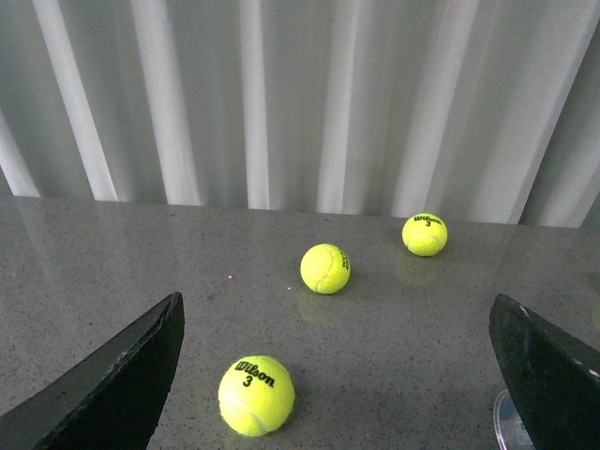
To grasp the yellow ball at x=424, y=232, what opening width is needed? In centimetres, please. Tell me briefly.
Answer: Best guess: 6.6cm.
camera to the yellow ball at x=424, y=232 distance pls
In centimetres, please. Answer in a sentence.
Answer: It's 57.5cm away.
